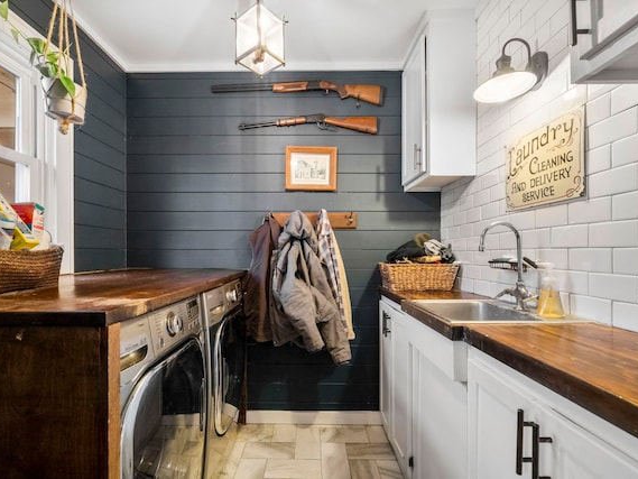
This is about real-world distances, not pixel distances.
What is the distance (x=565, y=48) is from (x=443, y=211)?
3.66ft

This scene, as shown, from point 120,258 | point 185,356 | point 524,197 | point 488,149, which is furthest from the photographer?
point 120,258

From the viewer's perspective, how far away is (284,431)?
2011 mm

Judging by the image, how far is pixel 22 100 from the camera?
4.62 ft

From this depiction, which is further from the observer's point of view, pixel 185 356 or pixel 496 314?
pixel 496 314

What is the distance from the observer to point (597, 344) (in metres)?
0.78

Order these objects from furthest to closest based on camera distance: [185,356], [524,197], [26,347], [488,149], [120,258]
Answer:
[120,258]
[488,149]
[524,197]
[185,356]
[26,347]

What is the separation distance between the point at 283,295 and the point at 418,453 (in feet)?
2.96

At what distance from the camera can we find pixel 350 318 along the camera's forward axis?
6.38 ft

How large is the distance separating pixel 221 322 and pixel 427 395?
91 centimetres

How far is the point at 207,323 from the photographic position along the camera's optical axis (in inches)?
49.2

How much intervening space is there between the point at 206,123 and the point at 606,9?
2044 millimetres

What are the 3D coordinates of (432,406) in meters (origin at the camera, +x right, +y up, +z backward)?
(0.42, -0.62, -1.21)

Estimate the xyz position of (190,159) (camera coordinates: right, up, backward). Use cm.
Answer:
(-88, 54, -216)

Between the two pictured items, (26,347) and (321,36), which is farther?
(321,36)

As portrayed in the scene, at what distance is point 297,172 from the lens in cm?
215

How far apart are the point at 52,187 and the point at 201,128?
948mm

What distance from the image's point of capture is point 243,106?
215cm

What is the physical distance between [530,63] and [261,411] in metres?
2.31

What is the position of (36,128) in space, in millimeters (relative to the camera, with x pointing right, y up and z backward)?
(-1330, 522, -1472)

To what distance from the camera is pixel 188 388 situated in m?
1.07

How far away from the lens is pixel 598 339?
2.73 feet

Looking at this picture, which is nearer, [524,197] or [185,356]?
[185,356]
